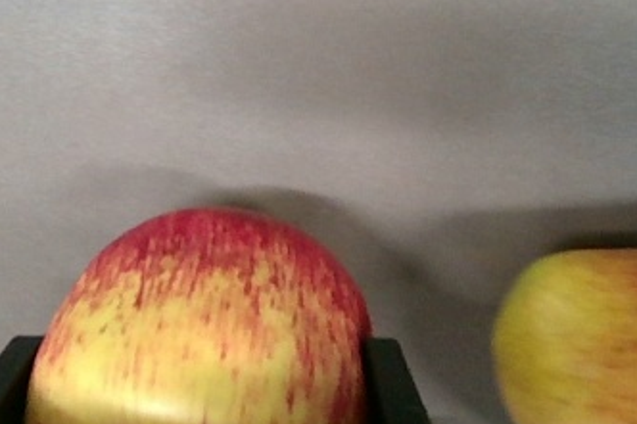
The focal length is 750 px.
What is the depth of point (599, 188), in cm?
17.2
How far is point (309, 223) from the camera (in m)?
0.184
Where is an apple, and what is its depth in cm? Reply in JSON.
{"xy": [198, 409], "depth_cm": 11.6}
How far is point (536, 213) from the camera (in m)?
0.175
